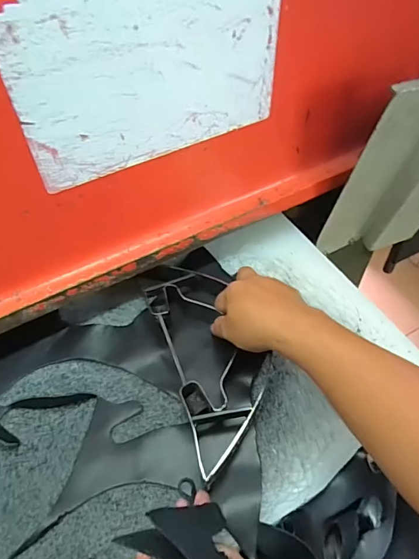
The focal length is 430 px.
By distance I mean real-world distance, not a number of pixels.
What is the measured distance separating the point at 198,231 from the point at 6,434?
0.959ft

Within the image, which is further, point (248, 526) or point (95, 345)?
point (95, 345)

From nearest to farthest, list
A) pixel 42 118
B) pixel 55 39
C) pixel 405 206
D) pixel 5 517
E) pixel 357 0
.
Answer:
pixel 55 39 < pixel 42 118 < pixel 5 517 < pixel 357 0 < pixel 405 206

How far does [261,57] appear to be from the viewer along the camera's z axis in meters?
0.41

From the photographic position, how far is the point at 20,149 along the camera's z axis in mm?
354

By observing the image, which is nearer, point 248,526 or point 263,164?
point 248,526

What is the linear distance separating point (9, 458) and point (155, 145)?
0.33 m

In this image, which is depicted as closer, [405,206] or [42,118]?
[42,118]

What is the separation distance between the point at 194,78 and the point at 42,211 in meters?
0.18

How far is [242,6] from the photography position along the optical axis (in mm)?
365

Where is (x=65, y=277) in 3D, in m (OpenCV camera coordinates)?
(-0.155, -0.002, 0.458)

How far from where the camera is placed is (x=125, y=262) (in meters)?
0.47

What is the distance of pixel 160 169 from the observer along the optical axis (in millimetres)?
471

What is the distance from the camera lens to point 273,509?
37.7 cm

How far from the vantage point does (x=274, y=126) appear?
0.50 meters

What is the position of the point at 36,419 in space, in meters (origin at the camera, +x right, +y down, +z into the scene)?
(-0.175, 0.142, 0.431)

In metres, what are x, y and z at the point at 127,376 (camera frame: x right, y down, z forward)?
(-0.089, 0.105, 0.460)

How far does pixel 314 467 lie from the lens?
1.306 feet

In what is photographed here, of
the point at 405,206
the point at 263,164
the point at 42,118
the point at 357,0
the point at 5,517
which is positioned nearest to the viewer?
the point at 42,118

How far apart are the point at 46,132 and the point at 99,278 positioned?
0.553ft

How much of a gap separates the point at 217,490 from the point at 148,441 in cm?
8.0

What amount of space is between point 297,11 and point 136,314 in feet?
1.19

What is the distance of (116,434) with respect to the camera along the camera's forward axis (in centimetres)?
42.0
